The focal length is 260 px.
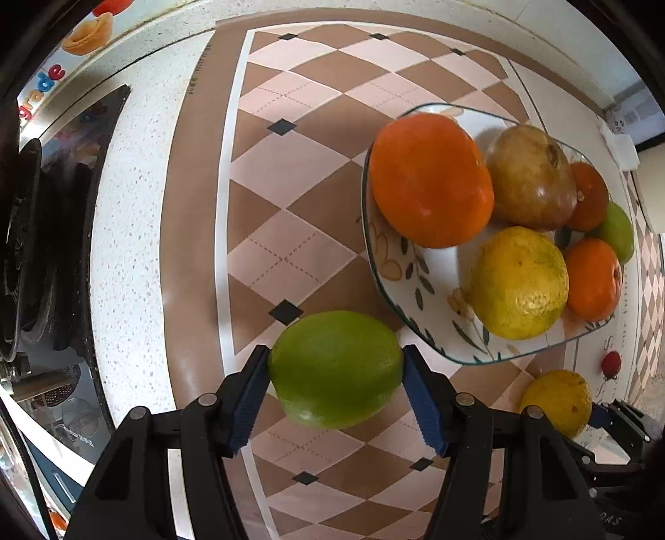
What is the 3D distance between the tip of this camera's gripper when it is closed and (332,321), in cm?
2.9

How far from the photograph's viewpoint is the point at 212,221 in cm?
14.2

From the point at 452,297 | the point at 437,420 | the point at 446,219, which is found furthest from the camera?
the point at 452,297

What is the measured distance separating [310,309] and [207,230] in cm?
8.0

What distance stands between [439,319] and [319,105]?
0.159m

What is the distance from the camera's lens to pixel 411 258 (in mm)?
134

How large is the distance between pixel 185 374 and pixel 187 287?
5.8 cm

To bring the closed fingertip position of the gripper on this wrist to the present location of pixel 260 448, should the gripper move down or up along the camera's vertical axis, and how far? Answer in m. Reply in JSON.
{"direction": "down", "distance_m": 0.078}

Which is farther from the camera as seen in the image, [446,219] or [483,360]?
[483,360]

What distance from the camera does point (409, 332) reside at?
144mm

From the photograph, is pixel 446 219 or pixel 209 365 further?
pixel 209 365

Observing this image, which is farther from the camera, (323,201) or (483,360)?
(323,201)

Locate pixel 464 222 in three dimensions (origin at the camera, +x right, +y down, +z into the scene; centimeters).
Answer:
(5.2, -2.4, 9.2)

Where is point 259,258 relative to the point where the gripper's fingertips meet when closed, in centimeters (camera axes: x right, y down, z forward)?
(-4.3, -4.8, 1.2)

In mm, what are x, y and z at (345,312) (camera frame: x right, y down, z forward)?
(5, 14, 116)

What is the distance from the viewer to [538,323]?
9.1cm

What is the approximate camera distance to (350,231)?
0.146 meters

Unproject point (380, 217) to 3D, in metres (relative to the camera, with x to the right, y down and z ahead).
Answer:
(0.022, -0.032, 0.122)

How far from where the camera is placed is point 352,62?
149 millimetres

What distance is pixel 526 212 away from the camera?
0.330ft

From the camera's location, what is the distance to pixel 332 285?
0.474ft

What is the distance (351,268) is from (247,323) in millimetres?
68

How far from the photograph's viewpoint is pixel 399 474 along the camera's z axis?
143 mm

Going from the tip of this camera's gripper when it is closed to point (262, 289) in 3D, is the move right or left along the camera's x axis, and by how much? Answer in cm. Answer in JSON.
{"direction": "left", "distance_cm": 4.2}

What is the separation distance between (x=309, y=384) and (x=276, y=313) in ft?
0.189

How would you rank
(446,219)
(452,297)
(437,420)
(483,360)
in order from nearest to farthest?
(437,420)
(446,219)
(483,360)
(452,297)

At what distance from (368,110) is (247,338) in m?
0.171
